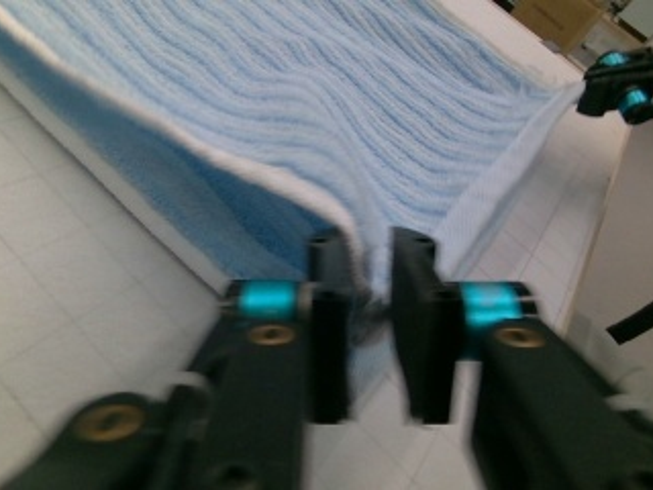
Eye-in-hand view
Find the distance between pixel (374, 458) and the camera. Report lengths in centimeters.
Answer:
12.8 cm
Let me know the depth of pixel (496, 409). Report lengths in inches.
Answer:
2.6 in
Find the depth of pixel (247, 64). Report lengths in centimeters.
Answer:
21.1 cm
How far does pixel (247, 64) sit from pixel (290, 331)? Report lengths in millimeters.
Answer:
176 mm
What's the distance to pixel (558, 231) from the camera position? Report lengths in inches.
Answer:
9.9 in
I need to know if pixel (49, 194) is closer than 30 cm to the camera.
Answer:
yep
